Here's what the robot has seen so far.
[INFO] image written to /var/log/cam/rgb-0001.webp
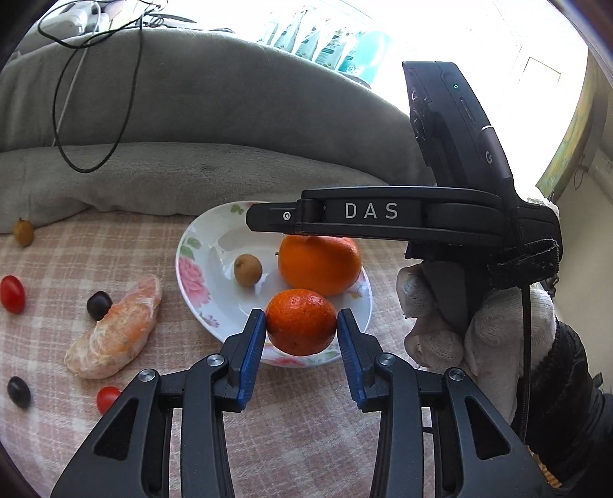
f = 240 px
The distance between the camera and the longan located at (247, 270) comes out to 19.3 cm.
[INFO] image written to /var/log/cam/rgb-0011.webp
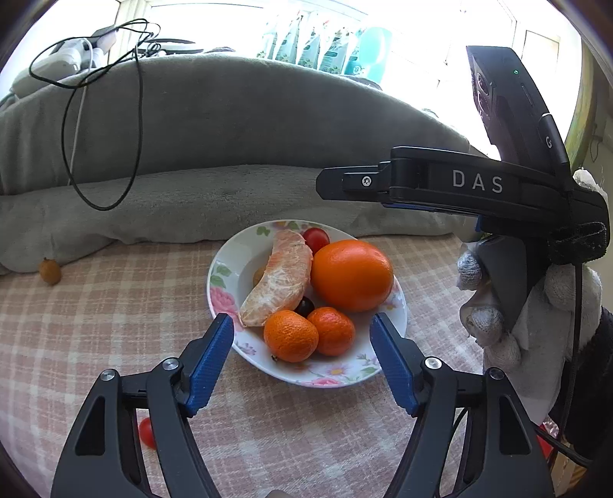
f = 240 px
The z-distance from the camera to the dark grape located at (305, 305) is 19.2 cm.
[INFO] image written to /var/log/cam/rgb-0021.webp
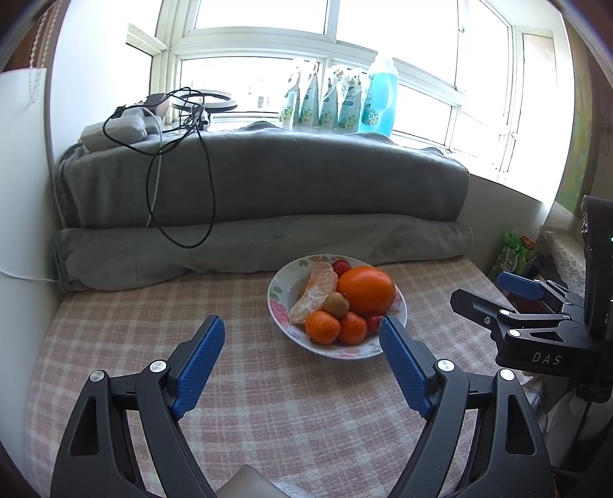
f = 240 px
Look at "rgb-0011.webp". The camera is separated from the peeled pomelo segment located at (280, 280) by 17.6 cm.
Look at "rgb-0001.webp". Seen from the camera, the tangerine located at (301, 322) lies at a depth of 10.4 cm.
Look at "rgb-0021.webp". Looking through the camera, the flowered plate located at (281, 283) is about 30.8 cm away.
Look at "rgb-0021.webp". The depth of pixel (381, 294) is 26.5 cm.
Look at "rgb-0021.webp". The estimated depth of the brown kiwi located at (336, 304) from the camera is 24.2 cm.
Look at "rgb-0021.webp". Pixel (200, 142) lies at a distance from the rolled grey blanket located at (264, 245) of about 17.6 cm.
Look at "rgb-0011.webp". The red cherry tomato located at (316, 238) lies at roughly 22.9 cm from the camera.
